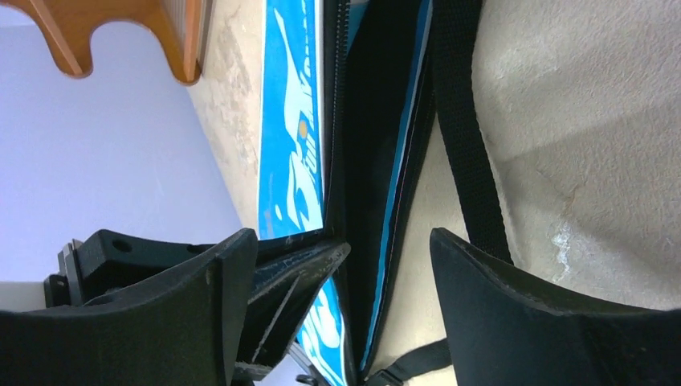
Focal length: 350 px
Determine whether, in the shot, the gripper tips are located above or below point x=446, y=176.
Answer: Below.
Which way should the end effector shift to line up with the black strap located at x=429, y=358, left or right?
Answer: Right.
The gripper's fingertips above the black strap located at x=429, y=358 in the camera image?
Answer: Yes.
